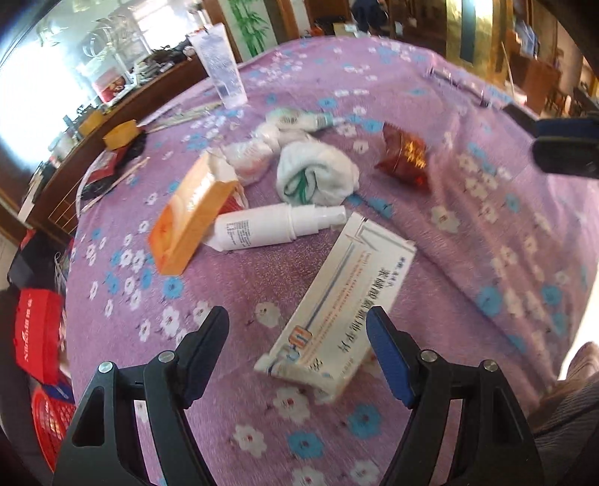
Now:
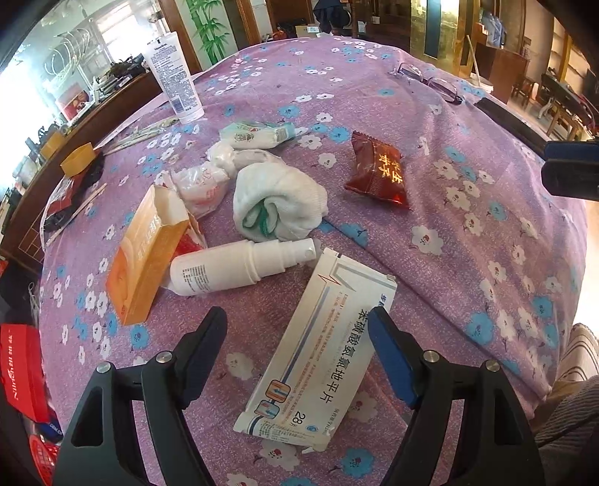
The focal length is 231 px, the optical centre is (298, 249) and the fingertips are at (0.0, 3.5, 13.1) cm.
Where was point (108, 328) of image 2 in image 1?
[141, 282]
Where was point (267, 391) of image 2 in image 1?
[290, 336]
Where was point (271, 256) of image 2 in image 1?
[307, 218]
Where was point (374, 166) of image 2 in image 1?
[400, 151]
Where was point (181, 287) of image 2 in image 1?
[222, 240]
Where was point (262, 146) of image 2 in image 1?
[304, 128]
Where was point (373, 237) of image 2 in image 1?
[396, 211]
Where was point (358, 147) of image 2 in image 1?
[388, 136]
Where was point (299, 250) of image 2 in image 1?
[332, 214]
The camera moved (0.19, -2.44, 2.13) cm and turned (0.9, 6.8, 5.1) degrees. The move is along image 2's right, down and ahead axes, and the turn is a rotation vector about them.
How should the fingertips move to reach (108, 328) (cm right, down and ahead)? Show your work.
Same point in image 1: (141, 282)
Lens distortion: too large to triangulate
Depth by eye ~ 15.5 cm
Right of the camera ~ -18.4 cm
Down from the camera ~ 7.7 cm
Offset = (right, down, depth) - fingertips = (-18.4, 7.7, 15.5) - (0.0, 3.5, 13.1) = (-18.4, 4.2, 2.4) cm
Would closing now pinch that exact spot? no
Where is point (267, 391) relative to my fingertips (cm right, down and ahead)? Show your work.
Same point in image 1: (290, 336)
Lens distortion: too large to triangulate
Depth by eye ~ 11.0 cm
Right of the camera ~ -1.7 cm
Down from the camera ~ 7.9 cm
Offset = (right, down, depth) - fingertips = (-1.7, 7.9, 11.0) - (0.0, 3.5, 13.1) = (-1.7, 4.4, -2.1) cm
Would closing now pinch that exact spot? no
